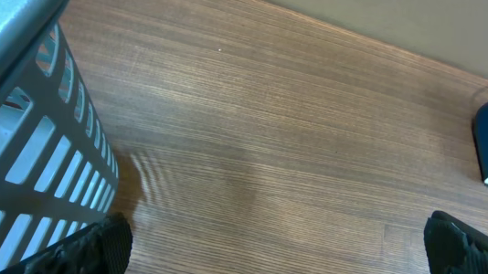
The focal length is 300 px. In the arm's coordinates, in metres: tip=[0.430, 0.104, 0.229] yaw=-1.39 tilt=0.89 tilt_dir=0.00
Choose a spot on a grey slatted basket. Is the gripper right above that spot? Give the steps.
Grey slatted basket: pixel (52, 166)
Where the gripper would land: (227, 245)
Error right in the image ≈ -0.099 m
Error up in the image ≈ 0.030 m
Image right, in the arm's axes = (cos(yaw), sin(yaw)) = (cos(-1.39), sin(-1.39)) = (0.180, -0.984)
Image up, in the arm's axes = (-sin(yaw), cos(yaw)) = (0.984, 0.180)
Move = error right * image right + error up * image up = -0.099 * (0.180, -0.984) + 0.030 * (0.984, 0.180) = (0.012, 0.103) m
New position = tip + move = (0.430, 0.104) + (0.012, 0.103) = (0.442, 0.207) m
Distance to move = sqrt(0.012^2 + 0.103^2) = 0.104 m
Lined up (within 0.02 m)? 0.104 >= 0.02, so no
